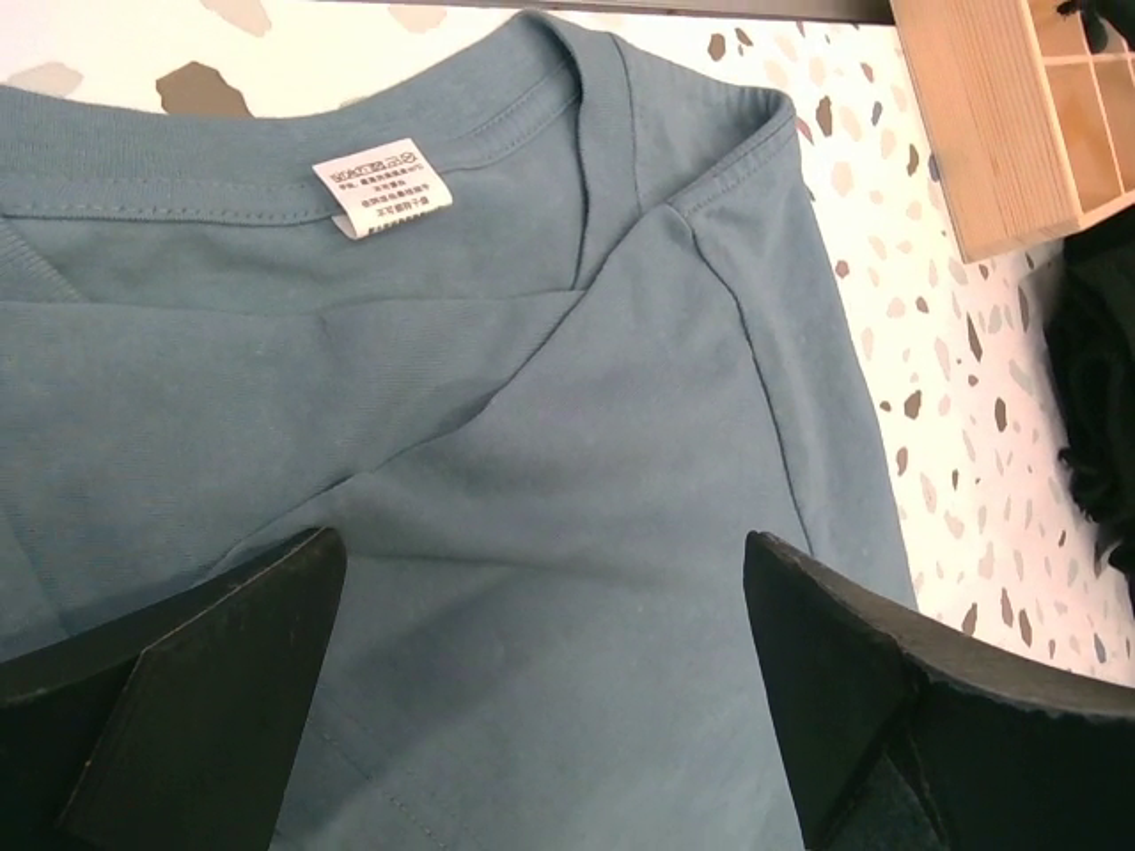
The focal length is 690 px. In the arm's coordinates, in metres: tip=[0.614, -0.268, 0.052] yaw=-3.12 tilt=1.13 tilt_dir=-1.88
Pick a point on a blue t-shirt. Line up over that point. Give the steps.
Blue t-shirt: at (545, 390)
Going straight down, the gripper lands at: (471, 547)
Gap right in the picture ≈ 0.021 m
Gap up in the picture ≈ 0.044 m
Picture right, in the arm's axes = (cos(yaw), sin(yaw)) = (cos(-3.12), sin(-3.12)) = (-1.000, -0.022)
Picture up, in the arm's axes = (-sin(yaw), cos(yaw)) = (0.022, -1.000)
Move = gap right × picture right + gap up × picture up = 0.021 × (-1.000, -0.022) + 0.044 × (0.022, -1.000) = (-0.020, -0.044) m
New position = tip + move = (0.614, -0.268) + (-0.020, -0.044) = (0.594, -0.312) m
Distance to move = √((-0.020)² + (-0.044)²) = 0.048 m
Lined up before the move (within 0.02 m)? 0.048 ≥ 0.02, so no
